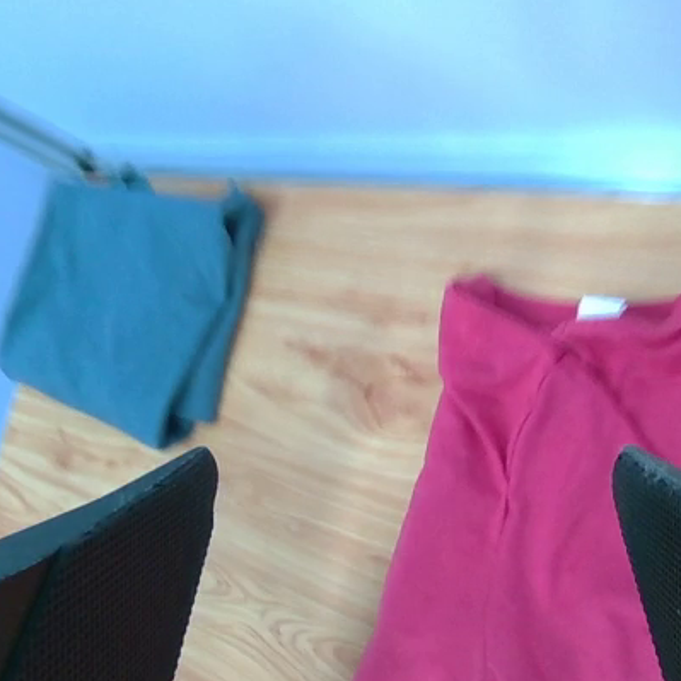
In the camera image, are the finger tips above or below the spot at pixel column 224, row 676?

In the camera image, the finger tips are above the spot at pixel column 224, row 676.

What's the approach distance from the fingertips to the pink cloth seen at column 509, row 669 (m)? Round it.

Approximately 0.03 metres.

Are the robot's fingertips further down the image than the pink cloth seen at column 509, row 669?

No.

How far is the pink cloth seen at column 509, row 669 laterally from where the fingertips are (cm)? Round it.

About 5 centimetres to the right, I think.

